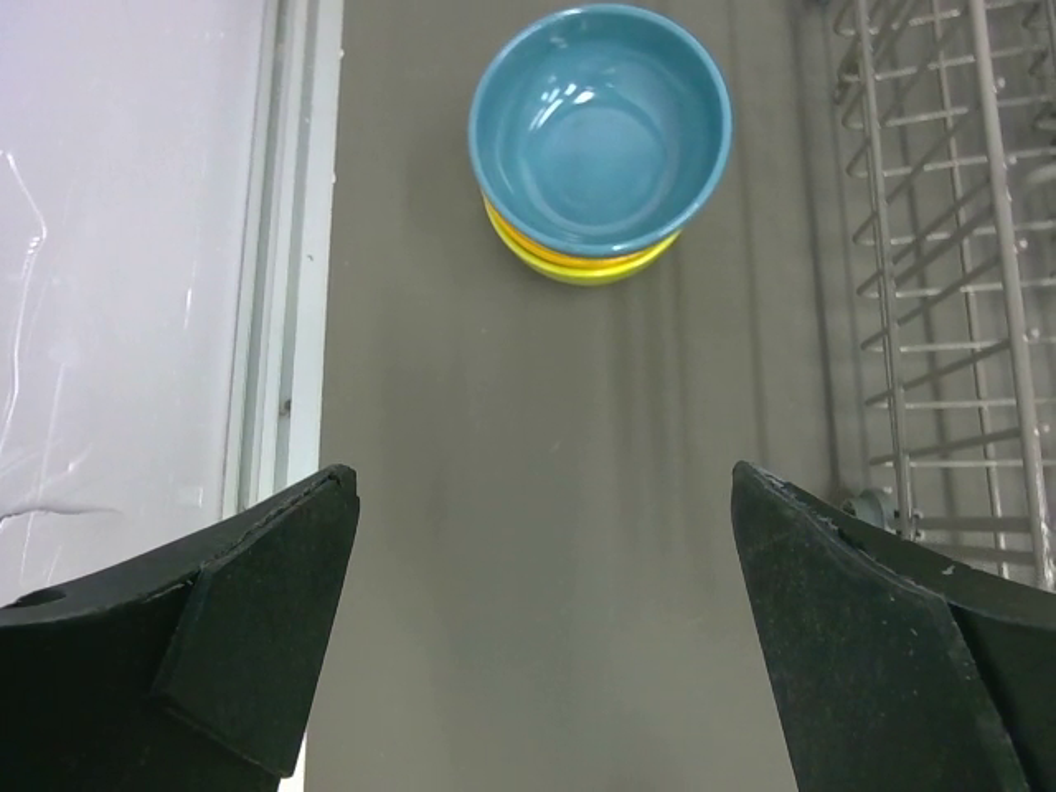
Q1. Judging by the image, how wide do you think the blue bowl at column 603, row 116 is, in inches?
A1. 4.6 in

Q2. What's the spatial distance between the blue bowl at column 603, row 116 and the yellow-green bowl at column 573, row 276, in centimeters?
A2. 8.1 cm

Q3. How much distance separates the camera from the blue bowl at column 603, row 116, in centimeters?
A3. 32.0 cm

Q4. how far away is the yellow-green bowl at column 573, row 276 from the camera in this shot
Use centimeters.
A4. 32.3 cm

